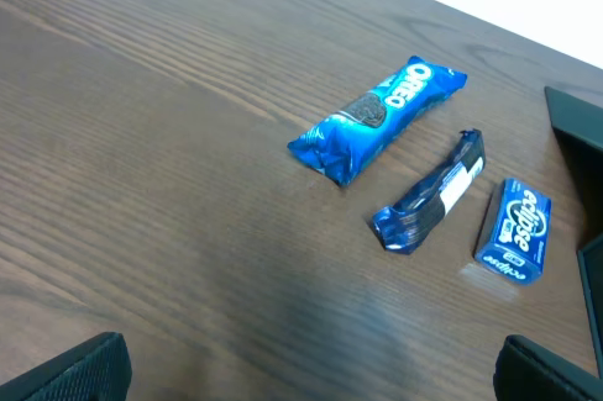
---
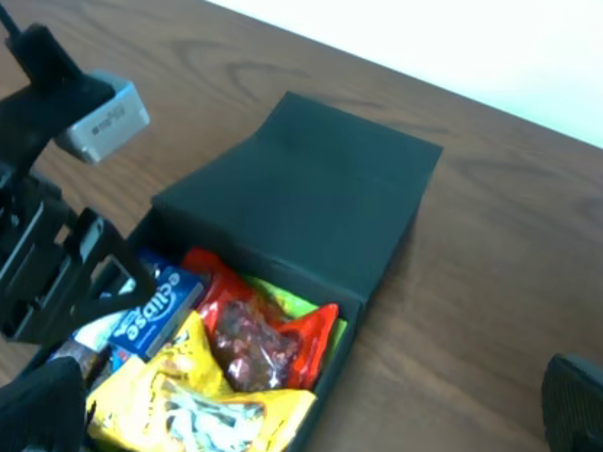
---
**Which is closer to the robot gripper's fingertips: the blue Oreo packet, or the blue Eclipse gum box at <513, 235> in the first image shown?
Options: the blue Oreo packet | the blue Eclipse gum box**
the blue Oreo packet

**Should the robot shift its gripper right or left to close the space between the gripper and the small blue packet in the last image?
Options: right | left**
left

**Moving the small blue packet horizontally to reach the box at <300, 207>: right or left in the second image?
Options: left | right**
right

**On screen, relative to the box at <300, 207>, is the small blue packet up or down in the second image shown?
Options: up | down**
down

